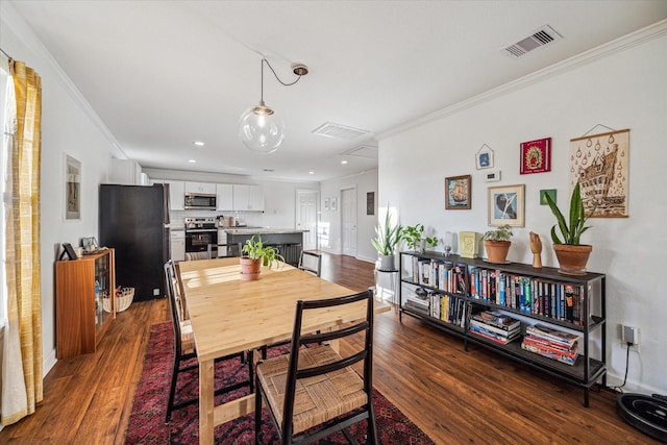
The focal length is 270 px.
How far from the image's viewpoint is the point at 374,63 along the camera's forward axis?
2.16 m

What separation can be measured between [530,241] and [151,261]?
15.2 feet

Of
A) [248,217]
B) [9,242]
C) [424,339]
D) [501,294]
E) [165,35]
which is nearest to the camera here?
[9,242]

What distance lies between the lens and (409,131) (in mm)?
3617

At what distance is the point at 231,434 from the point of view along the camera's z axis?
60.9 inches

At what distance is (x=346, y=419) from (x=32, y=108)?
2.55 metres

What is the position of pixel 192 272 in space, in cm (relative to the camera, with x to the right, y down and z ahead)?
(-119, 42, 227)

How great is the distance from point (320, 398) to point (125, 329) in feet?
9.48

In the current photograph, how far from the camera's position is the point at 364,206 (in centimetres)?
732

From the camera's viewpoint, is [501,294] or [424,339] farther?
[424,339]

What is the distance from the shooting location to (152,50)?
2004mm

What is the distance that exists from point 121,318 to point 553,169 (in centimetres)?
486

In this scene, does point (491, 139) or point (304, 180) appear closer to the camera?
point (491, 139)

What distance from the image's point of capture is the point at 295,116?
329cm

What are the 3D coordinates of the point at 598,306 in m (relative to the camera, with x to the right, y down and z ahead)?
(2.02, 0.64, 2.05)

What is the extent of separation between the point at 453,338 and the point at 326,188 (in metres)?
6.81

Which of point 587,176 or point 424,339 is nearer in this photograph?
point 587,176

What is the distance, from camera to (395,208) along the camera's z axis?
384 cm

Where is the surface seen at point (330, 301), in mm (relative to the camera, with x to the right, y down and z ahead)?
(-10, 311, 1058)

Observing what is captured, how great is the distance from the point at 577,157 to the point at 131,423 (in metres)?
3.65

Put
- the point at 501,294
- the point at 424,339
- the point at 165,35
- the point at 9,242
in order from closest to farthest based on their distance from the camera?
the point at 9,242 → the point at 165,35 → the point at 501,294 → the point at 424,339

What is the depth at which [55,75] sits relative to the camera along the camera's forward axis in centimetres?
224

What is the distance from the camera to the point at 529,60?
213 centimetres
